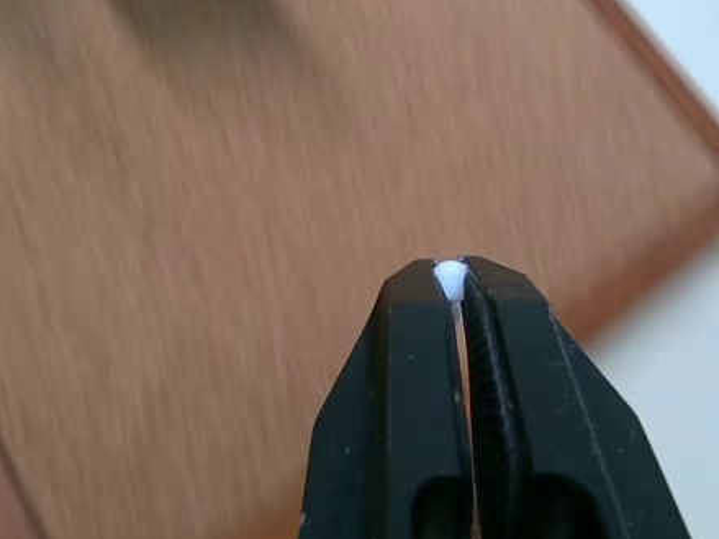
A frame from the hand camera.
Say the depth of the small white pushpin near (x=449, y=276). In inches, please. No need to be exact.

Its depth is about 4 inches.

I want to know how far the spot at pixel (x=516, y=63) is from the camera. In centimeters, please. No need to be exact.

24 centimeters.

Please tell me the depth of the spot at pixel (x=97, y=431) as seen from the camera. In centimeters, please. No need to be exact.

I'd estimate 15 centimeters.

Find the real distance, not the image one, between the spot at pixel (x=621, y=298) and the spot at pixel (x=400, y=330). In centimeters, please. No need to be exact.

I'd say 15 centimeters.

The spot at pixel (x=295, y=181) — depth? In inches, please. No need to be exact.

It's roughly 7 inches from the lens.

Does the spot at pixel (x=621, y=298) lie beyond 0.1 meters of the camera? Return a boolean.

True

